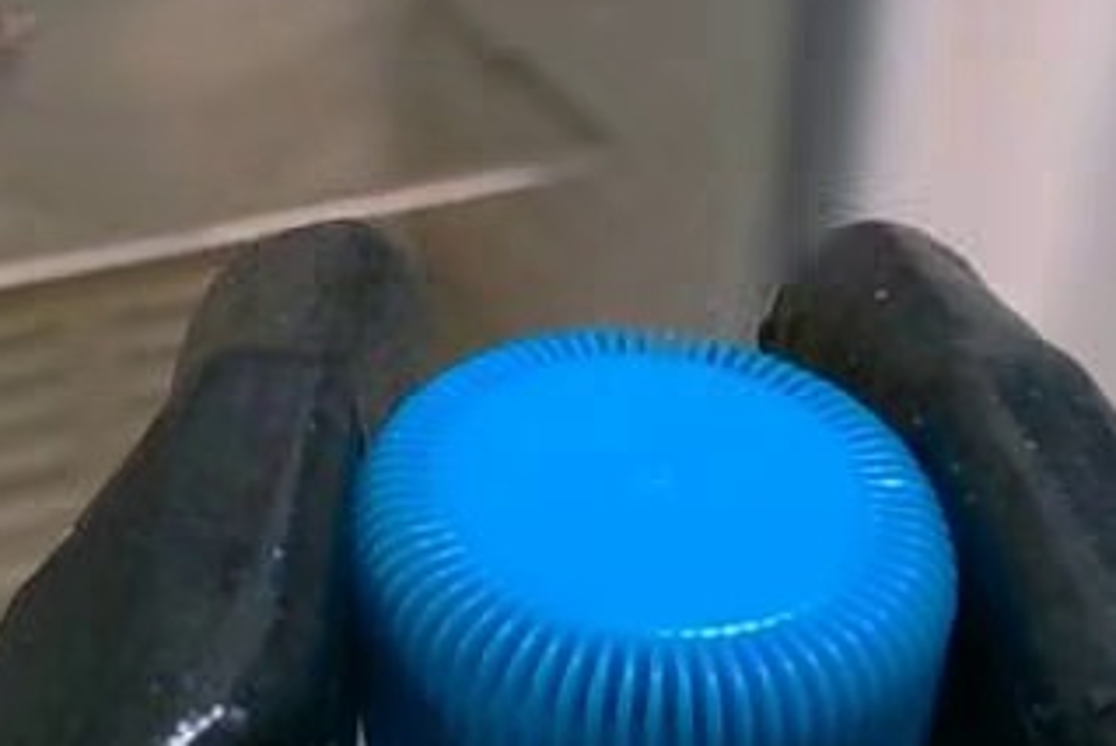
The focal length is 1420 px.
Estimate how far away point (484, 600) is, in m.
0.064
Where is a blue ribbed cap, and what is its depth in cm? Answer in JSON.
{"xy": [659, 586], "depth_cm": 6.4}
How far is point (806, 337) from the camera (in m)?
0.091
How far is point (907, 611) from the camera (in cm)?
6.4
